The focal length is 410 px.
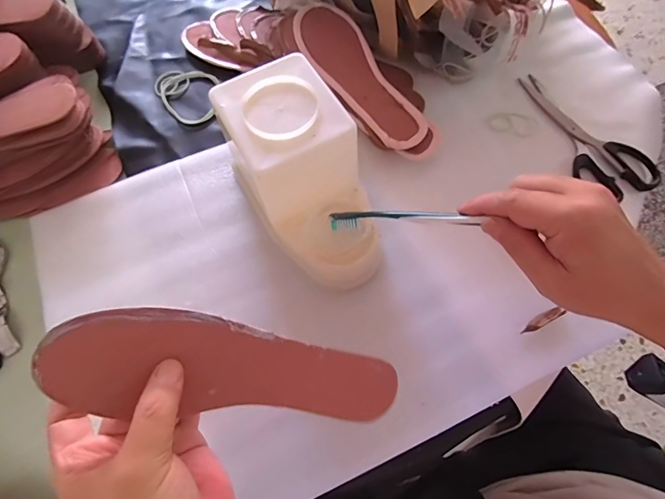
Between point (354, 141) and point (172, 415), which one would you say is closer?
point (172, 415)

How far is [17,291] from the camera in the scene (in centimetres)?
44.0

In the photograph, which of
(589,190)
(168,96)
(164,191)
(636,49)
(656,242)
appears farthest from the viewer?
(636,49)

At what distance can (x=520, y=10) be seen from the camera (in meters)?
0.388

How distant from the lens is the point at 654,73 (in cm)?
139.7

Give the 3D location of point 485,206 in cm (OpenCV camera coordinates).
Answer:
(11.6, -3.3, 30.5)

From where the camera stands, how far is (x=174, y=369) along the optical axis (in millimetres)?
256

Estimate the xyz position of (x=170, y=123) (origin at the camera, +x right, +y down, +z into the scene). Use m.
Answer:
(-0.198, -0.154, 0.504)

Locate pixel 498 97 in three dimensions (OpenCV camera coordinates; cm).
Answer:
(20.7, -19.0, 50.4)

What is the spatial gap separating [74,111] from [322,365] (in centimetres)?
38.2

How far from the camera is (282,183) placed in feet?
1.144

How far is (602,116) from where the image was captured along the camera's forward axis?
0.481 metres

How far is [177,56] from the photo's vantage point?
552 millimetres

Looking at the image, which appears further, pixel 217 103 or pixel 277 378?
pixel 217 103

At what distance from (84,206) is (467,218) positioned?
407 mm

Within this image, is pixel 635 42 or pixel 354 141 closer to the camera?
pixel 354 141

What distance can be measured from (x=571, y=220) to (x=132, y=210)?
0.426 metres

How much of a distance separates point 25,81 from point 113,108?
0.088 m

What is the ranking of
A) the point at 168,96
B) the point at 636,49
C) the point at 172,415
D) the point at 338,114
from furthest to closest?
the point at 636,49 → the point at 168,96 → the point at 338,114 → the point at 172,415

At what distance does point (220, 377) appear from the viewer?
0.268 m

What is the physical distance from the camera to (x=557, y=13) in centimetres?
54.0

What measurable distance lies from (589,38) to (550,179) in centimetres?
38.5

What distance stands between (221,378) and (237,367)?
12 mm
